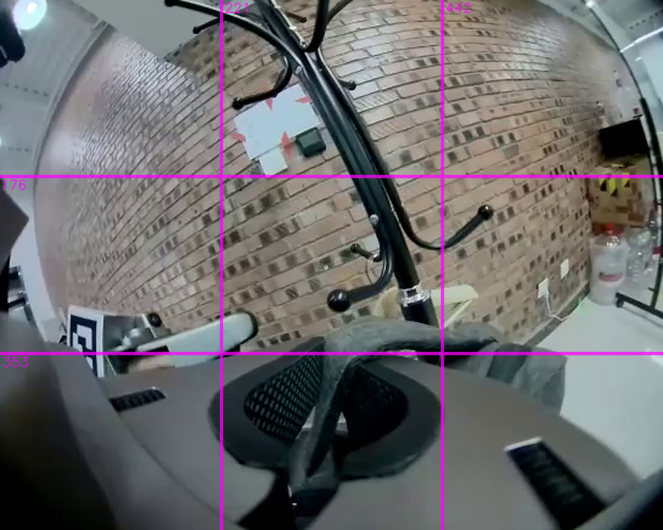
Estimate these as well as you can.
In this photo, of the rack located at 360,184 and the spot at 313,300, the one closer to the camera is the rack located at 360,184.
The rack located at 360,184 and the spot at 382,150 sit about 48.2 cm from each other.
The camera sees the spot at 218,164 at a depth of 61.3 cm.
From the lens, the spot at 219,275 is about 72.9 cm away.
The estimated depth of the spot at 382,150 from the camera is 56.8 cm.
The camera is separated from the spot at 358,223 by 64.0 cm.
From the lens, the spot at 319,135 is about 56.4 cm away.
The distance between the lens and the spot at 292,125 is 56.2 cm.
